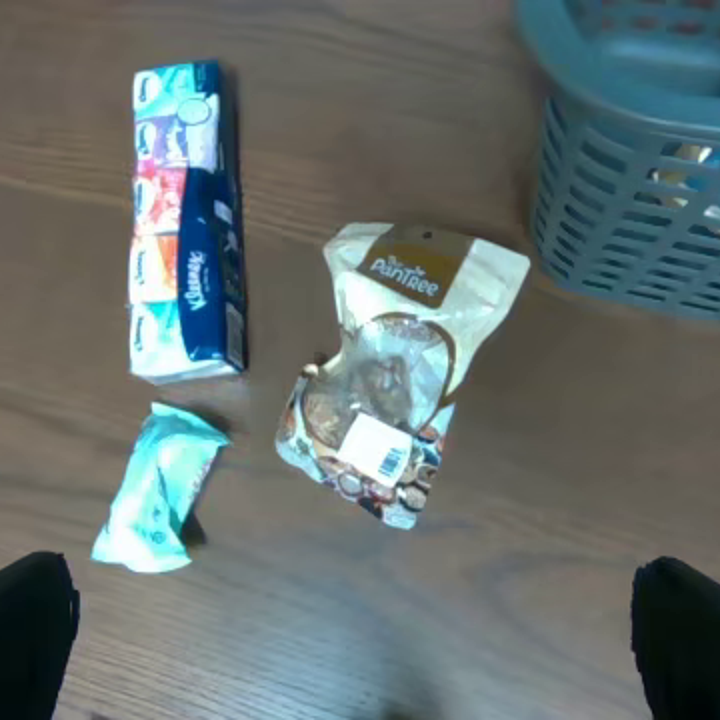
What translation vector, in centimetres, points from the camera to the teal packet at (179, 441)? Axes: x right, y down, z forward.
(-12.1, 5.6, 45.8)

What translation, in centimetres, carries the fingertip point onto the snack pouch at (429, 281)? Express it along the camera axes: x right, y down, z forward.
(5.7, -9.2, 37.7)

